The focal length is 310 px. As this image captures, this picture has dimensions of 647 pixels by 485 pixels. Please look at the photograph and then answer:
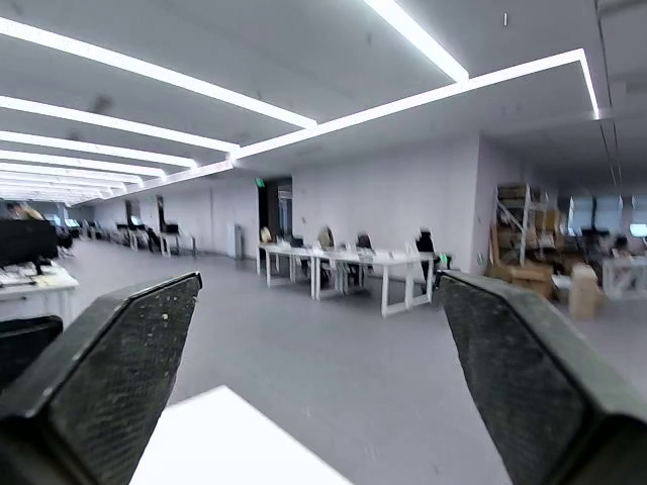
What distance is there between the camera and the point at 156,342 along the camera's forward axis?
75mm

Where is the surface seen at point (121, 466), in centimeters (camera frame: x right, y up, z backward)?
(-4.0, -4.2, -6.2)

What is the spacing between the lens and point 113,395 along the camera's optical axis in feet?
0.202

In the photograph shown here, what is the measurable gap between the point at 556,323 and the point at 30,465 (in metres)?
0.094

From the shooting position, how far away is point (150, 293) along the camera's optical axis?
7.5 cm

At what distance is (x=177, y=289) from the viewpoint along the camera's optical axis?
8.6cm

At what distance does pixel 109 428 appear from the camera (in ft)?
0.196

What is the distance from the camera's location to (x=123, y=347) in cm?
6.5

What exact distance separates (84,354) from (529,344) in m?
0.084

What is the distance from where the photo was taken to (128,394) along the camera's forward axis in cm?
6.6

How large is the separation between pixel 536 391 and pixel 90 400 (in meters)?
0.083

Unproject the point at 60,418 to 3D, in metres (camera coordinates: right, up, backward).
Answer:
(-0.042, -0.026, -0.049)

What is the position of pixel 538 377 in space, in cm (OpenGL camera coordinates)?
(4.1, -2.2, -5.7)

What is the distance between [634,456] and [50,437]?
3.50 inches

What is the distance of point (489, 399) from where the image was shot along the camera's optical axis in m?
0.071

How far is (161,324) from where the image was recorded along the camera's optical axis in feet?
0.257
